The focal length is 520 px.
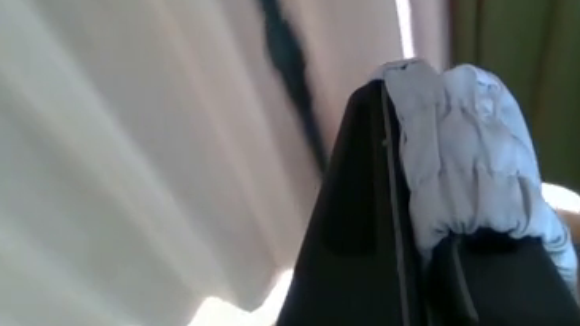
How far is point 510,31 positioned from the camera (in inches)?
23.45

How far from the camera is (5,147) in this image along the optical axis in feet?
2.458

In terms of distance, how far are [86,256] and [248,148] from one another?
1.183 feet

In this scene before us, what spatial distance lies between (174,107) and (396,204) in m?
0.684

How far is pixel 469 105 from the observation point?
0.100 m

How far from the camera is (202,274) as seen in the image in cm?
110.9

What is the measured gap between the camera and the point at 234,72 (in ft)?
2.261

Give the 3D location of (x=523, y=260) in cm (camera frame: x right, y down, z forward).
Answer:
(3.7, 1.6, 8.0)

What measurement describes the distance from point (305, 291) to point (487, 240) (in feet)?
0.099

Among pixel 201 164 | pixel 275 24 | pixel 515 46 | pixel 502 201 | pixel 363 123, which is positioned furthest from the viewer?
pixel 201 164

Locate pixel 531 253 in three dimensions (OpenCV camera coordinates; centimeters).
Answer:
(3.9, 1.5, 8.1)

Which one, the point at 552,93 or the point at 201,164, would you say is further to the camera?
the point at 201,164

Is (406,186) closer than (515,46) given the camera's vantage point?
Yes

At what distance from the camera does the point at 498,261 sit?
80mm

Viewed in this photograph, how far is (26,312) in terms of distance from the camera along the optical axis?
3.426 feet

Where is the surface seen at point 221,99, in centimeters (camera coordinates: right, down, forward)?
(-9.8, -9.4, 77.0)

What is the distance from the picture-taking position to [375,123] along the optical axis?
109 millimetres

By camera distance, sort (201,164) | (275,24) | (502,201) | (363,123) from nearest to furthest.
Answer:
(502,201)
(363,123)
(275,24)
(201,164)

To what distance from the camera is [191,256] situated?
1.035 m

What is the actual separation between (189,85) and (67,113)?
15.8cm

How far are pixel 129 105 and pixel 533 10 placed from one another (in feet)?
1.678

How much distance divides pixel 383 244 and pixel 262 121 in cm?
67.8

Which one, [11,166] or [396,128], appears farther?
[11,166]
